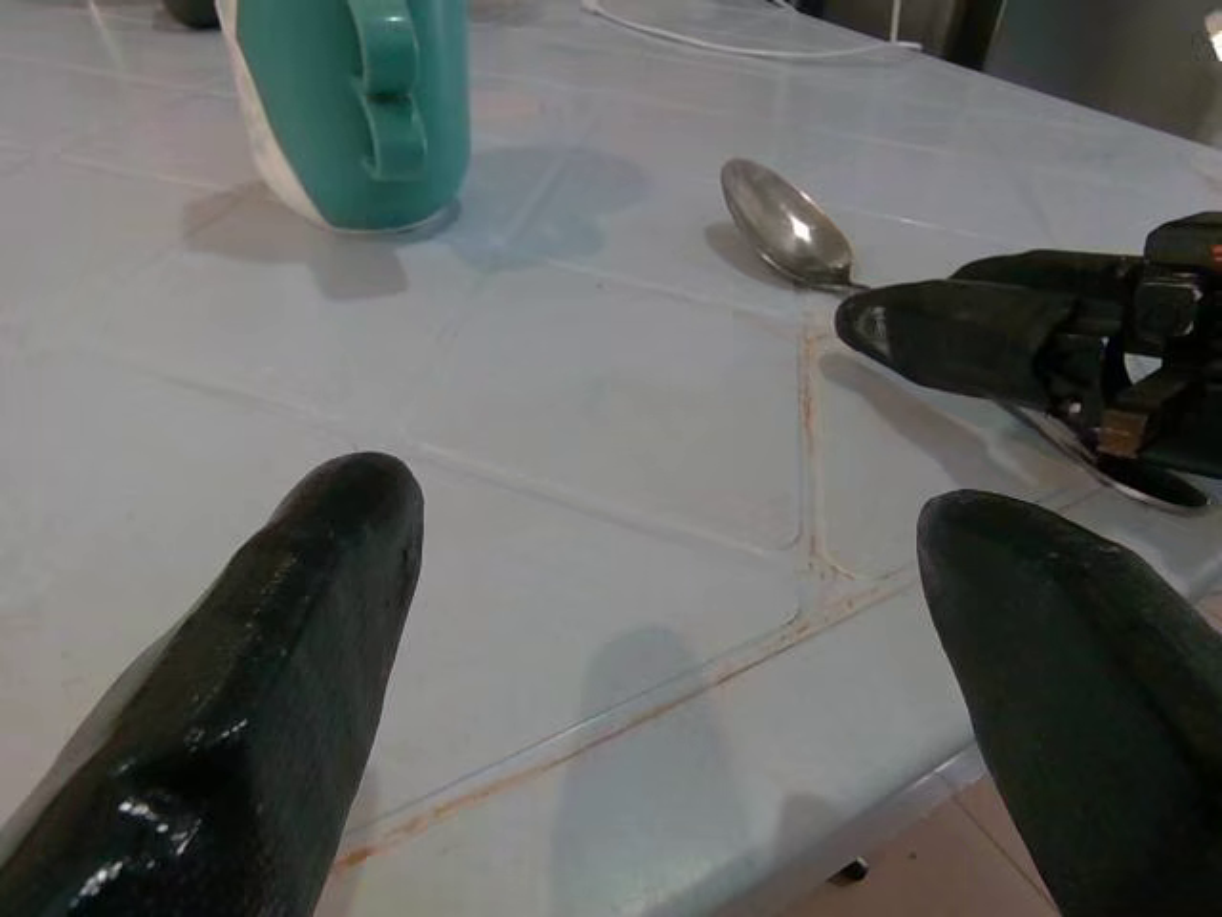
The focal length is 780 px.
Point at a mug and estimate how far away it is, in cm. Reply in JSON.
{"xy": [354, 90], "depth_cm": 23.5}
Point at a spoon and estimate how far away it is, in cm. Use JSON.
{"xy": [787, 228], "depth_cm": 27.8}
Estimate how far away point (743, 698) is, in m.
0.149
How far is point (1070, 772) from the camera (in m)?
0.071
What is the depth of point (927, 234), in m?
0.327
